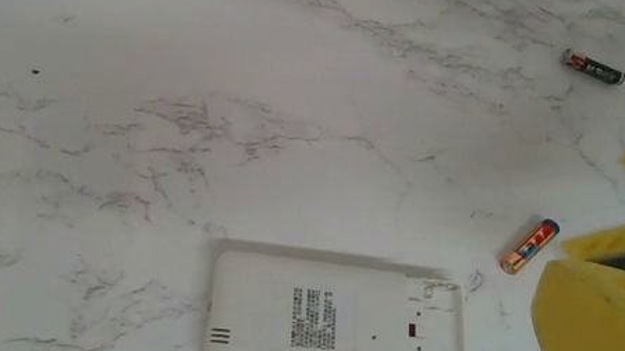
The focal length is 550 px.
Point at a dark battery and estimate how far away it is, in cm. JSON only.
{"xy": [572, 60], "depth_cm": 35.9}
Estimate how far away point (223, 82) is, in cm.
30.7
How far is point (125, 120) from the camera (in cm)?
28.6
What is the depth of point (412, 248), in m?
0.292
